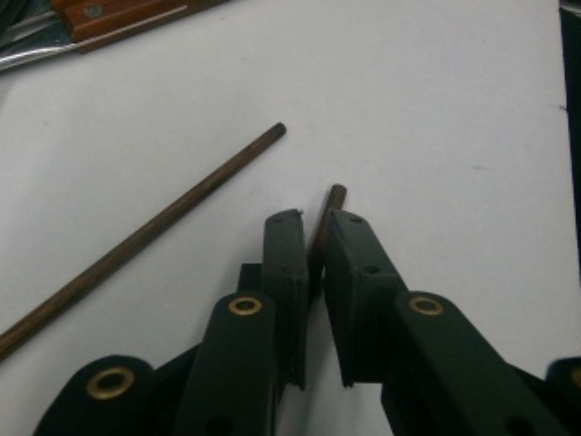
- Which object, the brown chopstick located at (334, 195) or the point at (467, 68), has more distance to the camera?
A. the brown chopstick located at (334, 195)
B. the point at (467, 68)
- B.
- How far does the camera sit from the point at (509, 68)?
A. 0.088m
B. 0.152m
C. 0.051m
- B.
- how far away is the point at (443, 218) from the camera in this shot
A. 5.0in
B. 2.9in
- A.
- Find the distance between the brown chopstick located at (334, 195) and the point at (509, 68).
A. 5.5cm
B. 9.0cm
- B.
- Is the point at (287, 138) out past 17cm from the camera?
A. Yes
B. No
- B.
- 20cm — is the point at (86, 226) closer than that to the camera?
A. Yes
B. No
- A.
